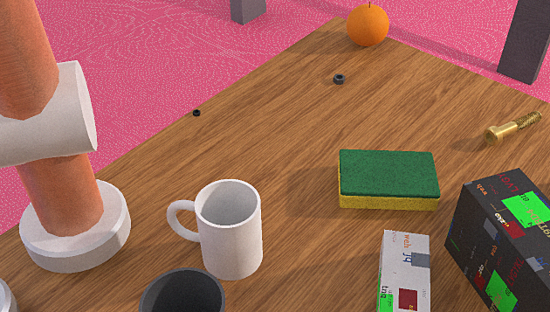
Depth reading at the sponge at (388, 180) (millimetres)? Digits only.
665

Length of the straight line joining the bolt at (510, 128) and point (215, 281) (millimetres)? Digits only.
468

Distance of the bolt at (510, 128) from the lens (millimetres)? Digits only.
745

